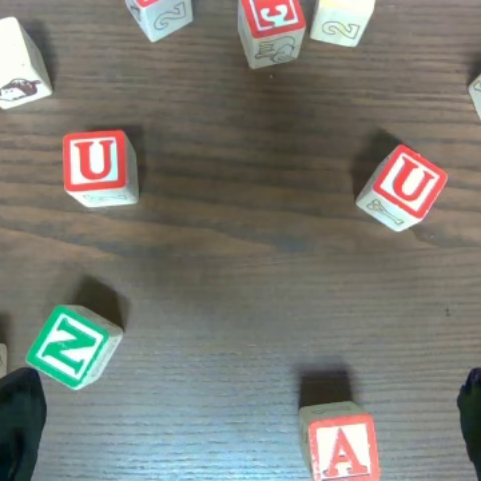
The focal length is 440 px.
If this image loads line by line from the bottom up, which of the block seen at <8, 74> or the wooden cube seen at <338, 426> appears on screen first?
the wooden cube
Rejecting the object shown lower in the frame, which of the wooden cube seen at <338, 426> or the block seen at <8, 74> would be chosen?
the block
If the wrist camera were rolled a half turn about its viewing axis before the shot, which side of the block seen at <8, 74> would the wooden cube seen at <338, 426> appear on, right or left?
left
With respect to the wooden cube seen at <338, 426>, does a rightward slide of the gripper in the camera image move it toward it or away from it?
toward it
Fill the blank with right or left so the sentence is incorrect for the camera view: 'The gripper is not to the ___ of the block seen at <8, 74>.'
right
